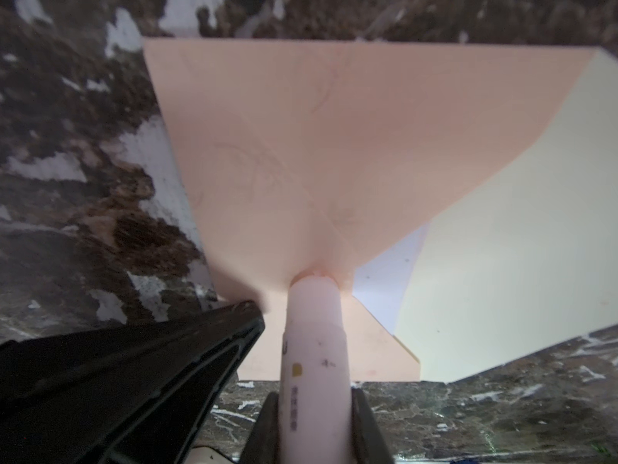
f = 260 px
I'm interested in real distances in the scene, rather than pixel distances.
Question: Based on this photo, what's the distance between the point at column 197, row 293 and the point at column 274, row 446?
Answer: 3 in

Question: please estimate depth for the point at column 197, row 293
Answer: 5 in

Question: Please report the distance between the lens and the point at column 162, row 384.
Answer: 3 in

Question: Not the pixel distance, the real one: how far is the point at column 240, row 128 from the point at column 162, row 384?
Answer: 3 in

